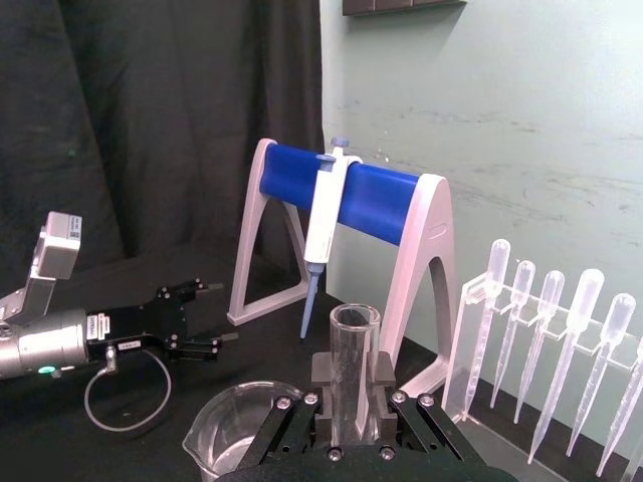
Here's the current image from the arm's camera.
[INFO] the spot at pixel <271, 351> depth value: 0.560 m
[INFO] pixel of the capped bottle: not in view
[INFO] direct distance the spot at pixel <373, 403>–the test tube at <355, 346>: 0.022 m
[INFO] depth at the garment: garment not visible
